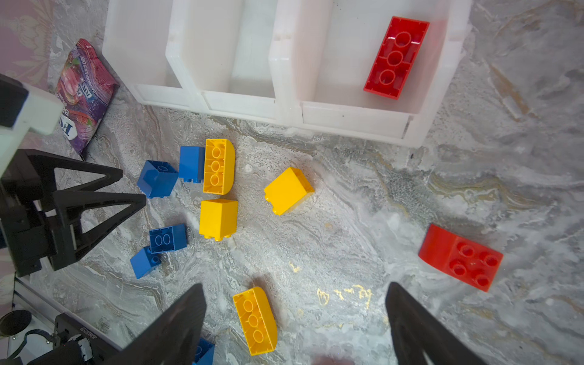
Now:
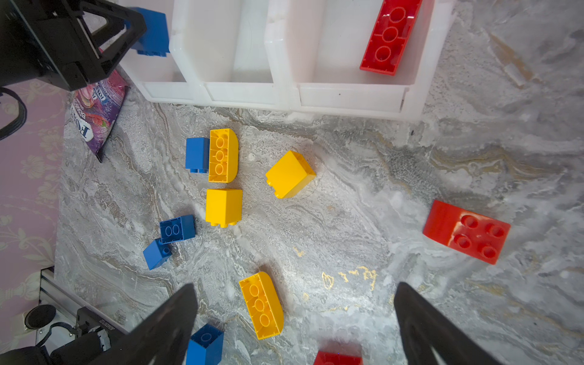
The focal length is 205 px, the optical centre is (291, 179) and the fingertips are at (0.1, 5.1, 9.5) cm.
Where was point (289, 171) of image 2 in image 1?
[289, 189]
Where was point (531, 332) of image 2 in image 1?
[517, 355]
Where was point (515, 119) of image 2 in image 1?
[510, 151]
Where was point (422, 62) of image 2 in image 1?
[429, 94]
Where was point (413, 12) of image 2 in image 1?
[418, 38]
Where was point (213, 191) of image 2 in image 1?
[207, 203]
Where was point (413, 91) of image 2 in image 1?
[417, 120]
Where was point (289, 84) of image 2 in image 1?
[292, 101]
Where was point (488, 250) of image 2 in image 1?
[482, 278]
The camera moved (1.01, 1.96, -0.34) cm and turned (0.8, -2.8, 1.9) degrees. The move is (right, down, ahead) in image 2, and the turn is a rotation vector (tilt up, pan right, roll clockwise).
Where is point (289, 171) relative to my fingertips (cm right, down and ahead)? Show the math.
Same point in image 1: (289, 189)
Lens distortion: small, but non-square pixels can throw off triangulation
Estimated depth ~ 21.5 cm
Right of the camera ~ -0.3 cm
Down from the camera ~ -0.7 cm
From the fingertips = (right, down, depth) - fingertips = (-0.3, -0.7, 21.5) - (0.1, 5.1, 9.5) = (-0.4, -5.8, 12.0) cm
If I closed now, would that point be between the fingertips? no
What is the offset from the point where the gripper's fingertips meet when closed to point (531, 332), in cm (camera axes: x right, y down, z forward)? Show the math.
Same point in image 1: (517, 355)
Lens distortion: small
With the camera's turn undone = (517, 355) rotated by (-0.8, 2.8, -1.9) degrees = (550, 362)
Disparity in y = 362 - 332 = 30 px
Pixels from centre = 362 - 179 = 183 px
Depth = (focal length * move down - pixels from centre * move ahead) / disparity = (205 * 1.96 - 183 * (-0.34)) / 30 = (401.8 - (-62.22)) / 30 = 464.02 / 30 = 15.5 cm
Right of the camera ~ 18.2 cm
Down from the camera ~ 10.8 cm
From the fingertips = (right, down, depth) - fingertips = (18.2, 10.8, 15.5) - (0.1, 5.1, 9.5) = (18.1, 5.7, 6.0) cm
If I closed now, would that point be between the fingertips? no
